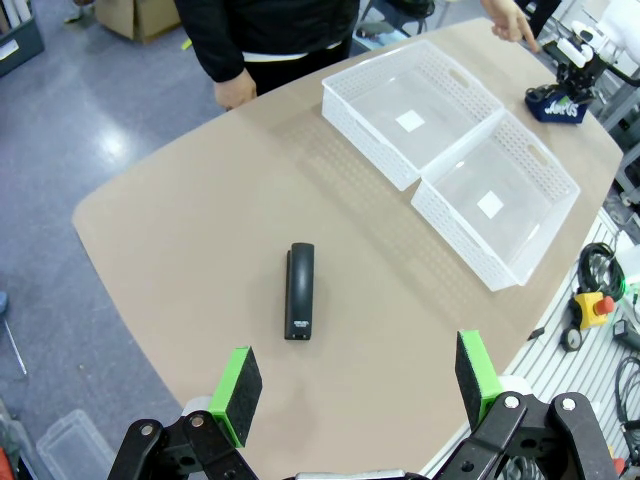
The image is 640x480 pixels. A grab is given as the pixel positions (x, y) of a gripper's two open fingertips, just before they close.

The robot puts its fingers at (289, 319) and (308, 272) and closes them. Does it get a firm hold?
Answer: No

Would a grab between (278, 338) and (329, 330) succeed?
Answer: No

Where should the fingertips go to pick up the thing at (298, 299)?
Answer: [[279, 293], [318, 294]]

